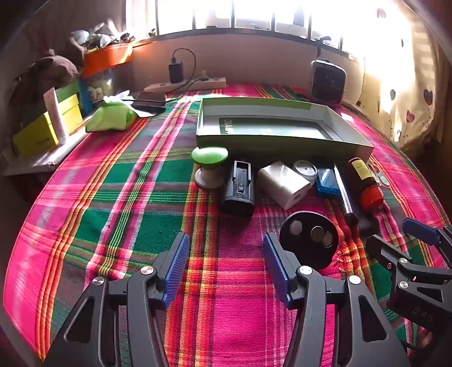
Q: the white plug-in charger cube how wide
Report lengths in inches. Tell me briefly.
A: About 1.8 in across.
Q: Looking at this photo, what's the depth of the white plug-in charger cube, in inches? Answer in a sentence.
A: I'd estimate 5.6 in.
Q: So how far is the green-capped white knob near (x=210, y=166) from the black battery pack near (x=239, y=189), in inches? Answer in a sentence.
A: The distance is about 1.4 in.
